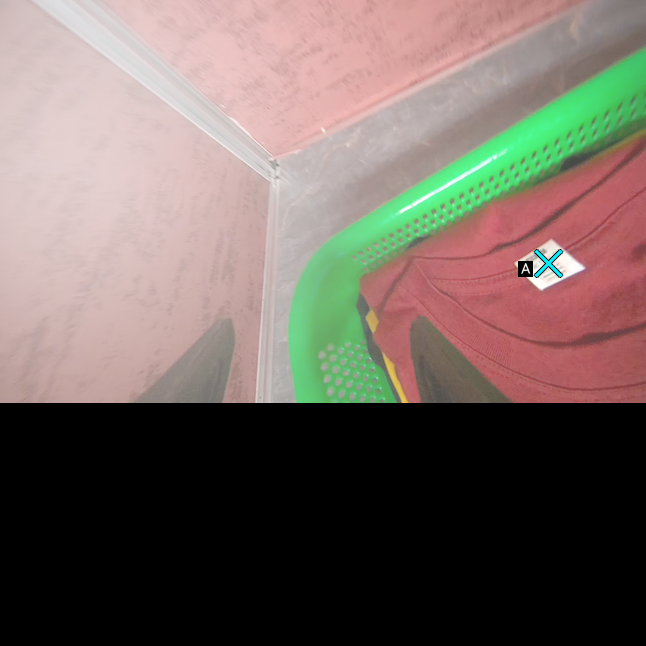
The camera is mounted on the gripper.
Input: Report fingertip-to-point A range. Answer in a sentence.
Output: Distance is 15.4cm.
